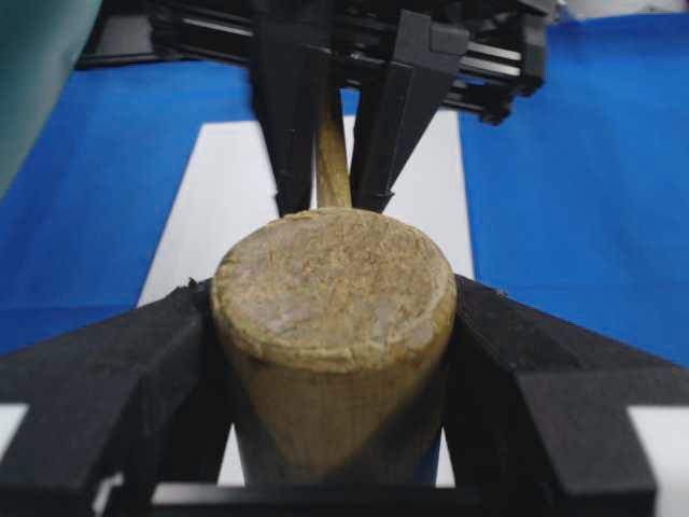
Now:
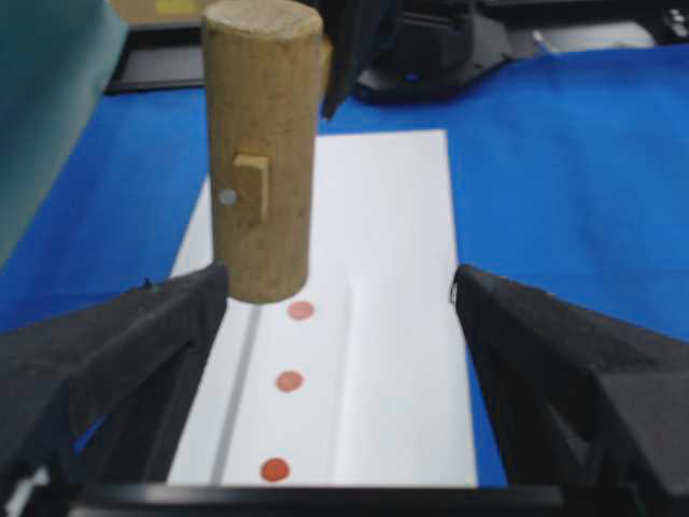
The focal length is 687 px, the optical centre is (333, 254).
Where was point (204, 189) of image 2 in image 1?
[184, 181]
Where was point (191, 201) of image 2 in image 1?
[170, 197]
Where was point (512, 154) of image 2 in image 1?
[534, 140]
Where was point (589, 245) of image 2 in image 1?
[626, 251]
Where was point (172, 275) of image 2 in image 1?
[147, 287]
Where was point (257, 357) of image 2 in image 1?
hidden
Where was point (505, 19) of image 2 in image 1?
out of view
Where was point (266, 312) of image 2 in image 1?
hidden
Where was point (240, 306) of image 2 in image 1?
hidden
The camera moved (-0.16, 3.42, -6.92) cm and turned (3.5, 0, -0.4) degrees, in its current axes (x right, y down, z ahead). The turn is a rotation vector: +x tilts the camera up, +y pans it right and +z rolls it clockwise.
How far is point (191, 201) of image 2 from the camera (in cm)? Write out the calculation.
Match in image 1: (170, 197)
Lens distortion: small
Without the rotation = (170, 197) rotated by (-3.5, 0, 0.4) degrees = (171, 238)
Parallax in y = 238 − 201 = 37 px
Pixels from centre = 238 − 254 = -16 px
Depth = (focal length × move down − pixels from centre × move ahead) ÷ parallax = (687 × 3.42 − (-16) × (-6.92)) ÷ 37 = (2349.54 − 110.72) ÷ 37 = 2238.82 ÷ 37 = 60.5 cm
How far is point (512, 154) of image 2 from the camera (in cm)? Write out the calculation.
Match in image 1: (534, 140)
Lens distortion: small
Without the rotation = (534, 140) rotated by (-3.5, 0, 0.4) degrees = (533, 184)
Parallax in y = 184 − 154 = 30 px
Pixels from centre = 184 − 254 = -70 px
Depth = (focal length × move down − pixels from centre × move ahead) ÷ parallax = (687 × 3.42 − (-70) × (-6.92)) ÷ 30 = (2349.54 − 484.4) ÷ 30 = 1865.14 ÷ 30 = 62.2 cm
